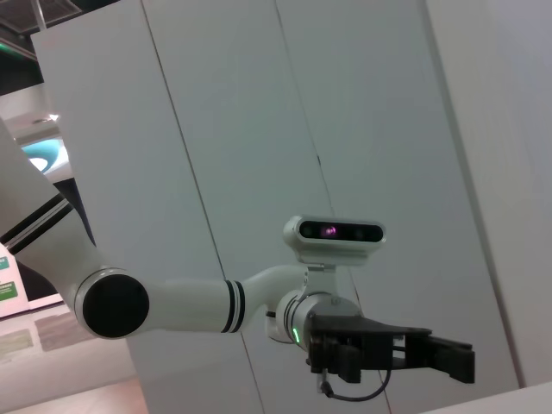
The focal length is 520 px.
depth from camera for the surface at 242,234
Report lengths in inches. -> 53.3 in
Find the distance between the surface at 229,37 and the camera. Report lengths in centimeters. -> 131.1 cm
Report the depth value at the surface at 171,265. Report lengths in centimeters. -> 140.1 cm
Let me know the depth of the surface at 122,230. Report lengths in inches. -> 55.5 in
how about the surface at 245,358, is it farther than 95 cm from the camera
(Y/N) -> Y
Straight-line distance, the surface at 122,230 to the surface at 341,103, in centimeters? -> 67.1 cm
